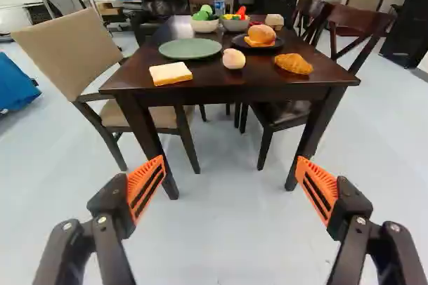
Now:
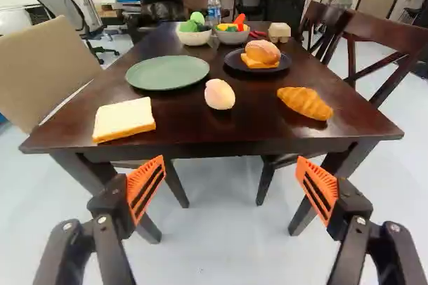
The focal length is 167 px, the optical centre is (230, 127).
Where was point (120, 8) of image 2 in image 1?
[120, 5]
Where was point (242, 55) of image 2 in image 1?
[246, 37]
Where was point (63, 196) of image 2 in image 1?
[88, 167]
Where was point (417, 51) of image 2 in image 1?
[376, 29]
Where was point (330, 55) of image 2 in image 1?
[317, 39]
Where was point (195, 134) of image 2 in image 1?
[219, 82]
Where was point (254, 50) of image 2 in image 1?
[255, 32]
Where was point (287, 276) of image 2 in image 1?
[284, 220]
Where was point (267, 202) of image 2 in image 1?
[266, 166]
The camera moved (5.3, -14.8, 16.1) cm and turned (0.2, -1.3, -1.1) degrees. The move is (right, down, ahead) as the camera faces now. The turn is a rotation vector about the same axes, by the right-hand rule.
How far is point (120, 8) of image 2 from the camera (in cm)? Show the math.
Match in image 1: (120, 5)
Lens distortion: small
Without the rotation = (120, 5) rotated by (-0.2, 1.3, 1.1) degrees = (128, 6)
Shift in x = 128 - 120 = 8 px, too small to triangulate
Estimated depth ≈ 304.7 cm
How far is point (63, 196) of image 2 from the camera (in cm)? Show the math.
Match in image 1: (88, 167)
Lens distortion: too large to triangulate
Estimated depth ≈ 93.8 cm
